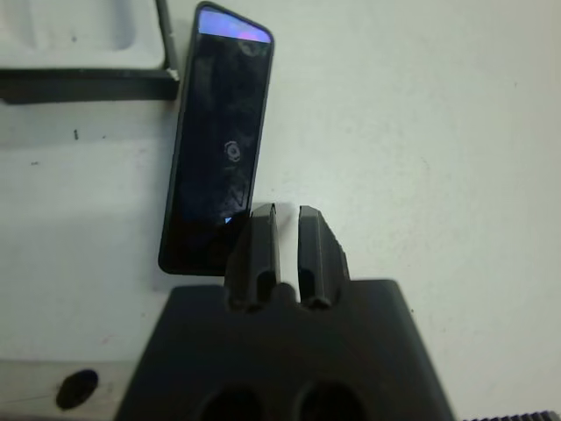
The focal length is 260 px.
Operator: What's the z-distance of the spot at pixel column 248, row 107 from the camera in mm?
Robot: ~99 millimetres.
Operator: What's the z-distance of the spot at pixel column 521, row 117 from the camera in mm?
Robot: ~204 millimetres.
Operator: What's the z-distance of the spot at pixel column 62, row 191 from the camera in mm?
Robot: ~86 millimetres.
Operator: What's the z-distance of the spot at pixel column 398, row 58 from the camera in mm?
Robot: ~143 millimetres.
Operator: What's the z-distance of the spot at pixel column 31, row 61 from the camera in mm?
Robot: ~63 millimetres.
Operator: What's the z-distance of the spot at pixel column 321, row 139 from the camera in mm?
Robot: ~127 millimetres.
